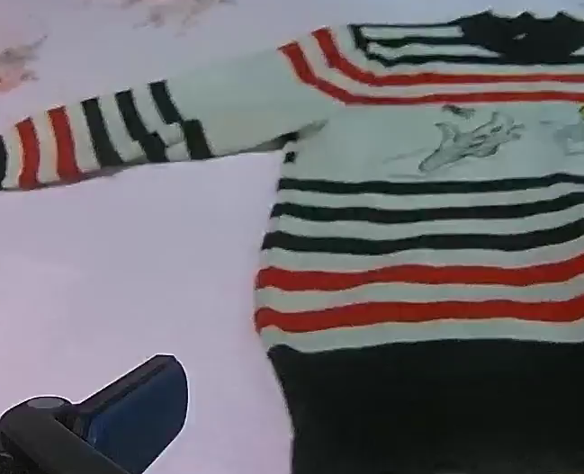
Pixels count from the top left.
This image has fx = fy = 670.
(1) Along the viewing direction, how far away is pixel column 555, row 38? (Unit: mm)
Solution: Its depth is about 674 millimeters.
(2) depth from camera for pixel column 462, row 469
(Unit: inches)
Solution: It's about 13.1 inches away.
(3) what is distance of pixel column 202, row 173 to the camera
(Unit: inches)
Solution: Its depth is about 22.0 inches.
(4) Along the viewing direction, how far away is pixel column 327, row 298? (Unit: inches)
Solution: Estimated at 17.2 inches.
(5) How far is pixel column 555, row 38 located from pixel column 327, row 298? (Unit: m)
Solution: The distance is about 0.437 meters.
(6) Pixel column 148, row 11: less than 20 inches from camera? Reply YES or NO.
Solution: NO
